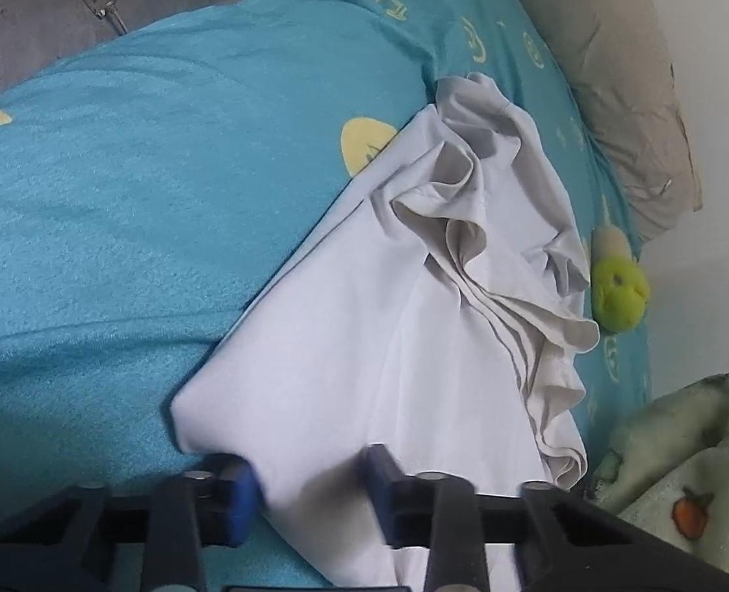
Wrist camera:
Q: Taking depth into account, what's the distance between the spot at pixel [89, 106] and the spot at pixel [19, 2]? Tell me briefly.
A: 61.5 centimetres
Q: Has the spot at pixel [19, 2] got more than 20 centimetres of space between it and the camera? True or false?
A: true
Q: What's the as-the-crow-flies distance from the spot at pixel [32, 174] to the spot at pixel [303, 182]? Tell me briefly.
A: Just about 12.5 centimetres.
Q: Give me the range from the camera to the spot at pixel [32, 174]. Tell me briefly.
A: Depth: 13.6 centimetres.
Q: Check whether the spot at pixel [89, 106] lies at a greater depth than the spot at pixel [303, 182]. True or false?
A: false
